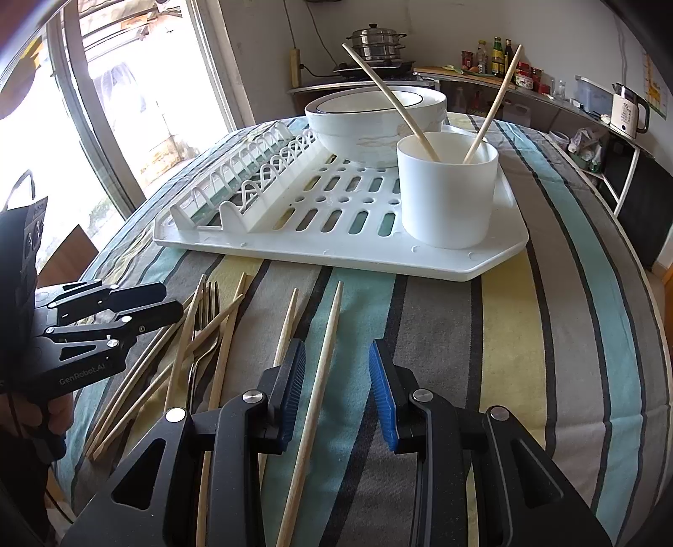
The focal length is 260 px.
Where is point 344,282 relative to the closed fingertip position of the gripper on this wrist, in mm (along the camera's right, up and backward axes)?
(6, 36, -42)

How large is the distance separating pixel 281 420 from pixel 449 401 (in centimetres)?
8.8

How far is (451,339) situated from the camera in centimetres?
13.3

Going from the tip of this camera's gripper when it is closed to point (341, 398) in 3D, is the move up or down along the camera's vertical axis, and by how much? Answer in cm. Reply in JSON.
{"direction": "down", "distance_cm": 2.3}

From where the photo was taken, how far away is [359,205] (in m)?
0.216

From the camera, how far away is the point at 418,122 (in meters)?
0.187

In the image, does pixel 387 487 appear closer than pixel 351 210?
Yes

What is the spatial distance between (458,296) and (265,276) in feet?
0.448

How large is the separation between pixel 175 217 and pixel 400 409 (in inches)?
10.80

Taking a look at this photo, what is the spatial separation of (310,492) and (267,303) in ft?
0.400

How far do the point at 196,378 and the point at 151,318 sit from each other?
0.051 meters

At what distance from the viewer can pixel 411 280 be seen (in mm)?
164

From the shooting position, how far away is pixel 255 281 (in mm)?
188

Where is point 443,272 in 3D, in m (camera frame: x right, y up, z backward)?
(0.064, 0.006, -0.143)

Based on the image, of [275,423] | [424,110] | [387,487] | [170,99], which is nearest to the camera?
[275,423]

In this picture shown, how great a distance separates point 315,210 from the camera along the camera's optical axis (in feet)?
0.741

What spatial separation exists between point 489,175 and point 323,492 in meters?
0.190

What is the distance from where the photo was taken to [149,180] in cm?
271.8

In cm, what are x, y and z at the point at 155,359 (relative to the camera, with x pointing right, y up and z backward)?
(-13.6, -5.8, -15.6)

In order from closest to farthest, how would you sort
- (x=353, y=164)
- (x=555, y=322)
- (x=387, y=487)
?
(x=387, y=487) < (x=555, y=322) < (x=353, y=164)

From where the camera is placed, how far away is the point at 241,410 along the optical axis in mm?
67

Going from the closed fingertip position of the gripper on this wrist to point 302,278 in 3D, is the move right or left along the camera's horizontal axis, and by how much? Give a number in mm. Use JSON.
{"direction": "left", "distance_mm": 24}

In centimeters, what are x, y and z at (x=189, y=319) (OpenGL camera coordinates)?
(-10.2, -2.6, -16.1)

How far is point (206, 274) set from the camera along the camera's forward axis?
20.4 cm

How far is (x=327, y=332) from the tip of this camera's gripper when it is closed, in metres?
0.019

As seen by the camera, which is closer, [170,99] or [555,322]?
[555,322]

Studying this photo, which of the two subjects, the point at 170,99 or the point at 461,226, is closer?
the point at 461,226
